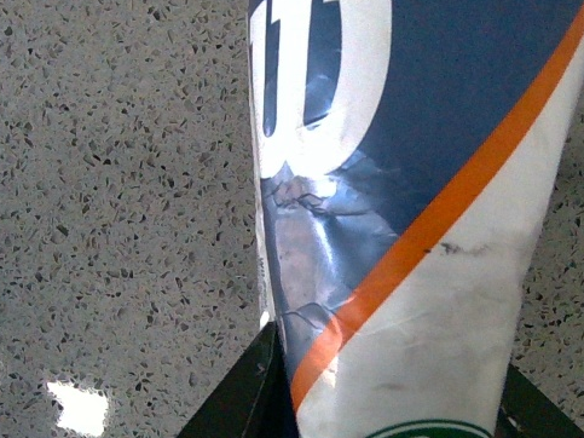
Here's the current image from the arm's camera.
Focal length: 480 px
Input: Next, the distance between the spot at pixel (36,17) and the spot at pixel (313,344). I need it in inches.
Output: My estimate is 5.8 inches.
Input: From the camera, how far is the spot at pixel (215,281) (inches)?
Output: Estimated at 5.8 inches.
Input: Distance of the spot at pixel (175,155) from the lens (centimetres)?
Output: 14.9 centimetres or so.
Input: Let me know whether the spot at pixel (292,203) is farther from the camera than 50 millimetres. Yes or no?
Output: yes
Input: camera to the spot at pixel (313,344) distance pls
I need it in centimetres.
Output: I'd estimate 6.7 centimetres.
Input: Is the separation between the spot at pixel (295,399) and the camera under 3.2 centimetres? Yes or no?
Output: no
